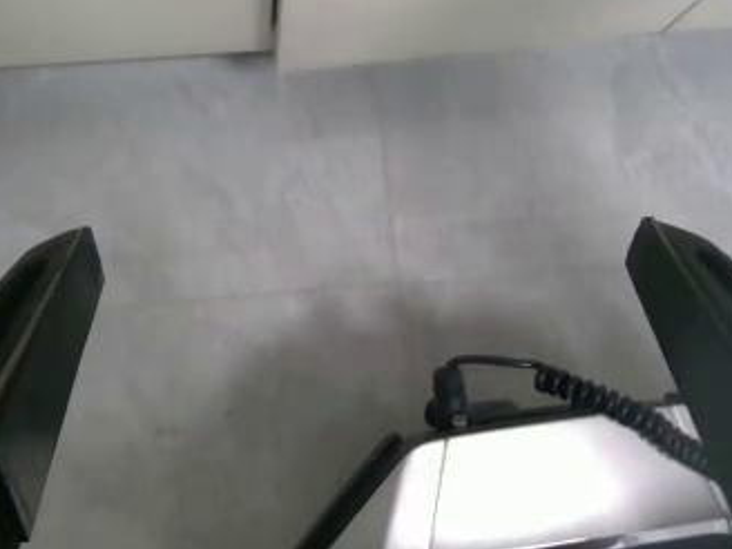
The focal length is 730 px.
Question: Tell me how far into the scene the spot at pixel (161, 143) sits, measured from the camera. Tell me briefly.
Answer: Maybe 72.9 cm.

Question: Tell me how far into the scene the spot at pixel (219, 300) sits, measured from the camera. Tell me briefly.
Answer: It's about 71.6 cm away.

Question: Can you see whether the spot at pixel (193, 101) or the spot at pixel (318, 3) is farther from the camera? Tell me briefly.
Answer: The spot at pixel (193, 101) is further.

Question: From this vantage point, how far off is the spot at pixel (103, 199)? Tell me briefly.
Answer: It's roughly 71.0 cm from the lens.

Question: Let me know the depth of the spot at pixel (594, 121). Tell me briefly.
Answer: Looks like 81.6 cm.

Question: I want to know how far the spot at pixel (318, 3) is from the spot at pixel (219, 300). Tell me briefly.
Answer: Somewhere around 30.8 cm.

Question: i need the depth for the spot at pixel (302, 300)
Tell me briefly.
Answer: 73.1 cm from the camera.

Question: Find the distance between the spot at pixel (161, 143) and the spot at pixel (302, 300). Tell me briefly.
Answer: About 21.7 cm, straight-line.

